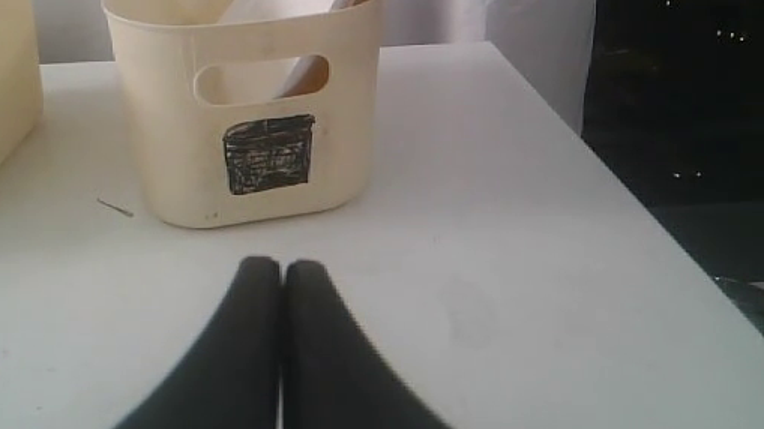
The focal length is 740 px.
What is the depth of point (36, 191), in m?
0.520
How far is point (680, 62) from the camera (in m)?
1.747
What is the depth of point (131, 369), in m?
0.365
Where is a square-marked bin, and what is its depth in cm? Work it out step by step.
Position in the image: (228, 152)
Endpoints: (121, 83), (377, 63)
Apparent size = sqrt((377 - 121)**2 + (83 - 63)**2) = 257 px
True size ~ 15.1 cm
Distance from the camera = focal length * true size / apparent size = 740 * 15.1 / 257 = 43.5 cm
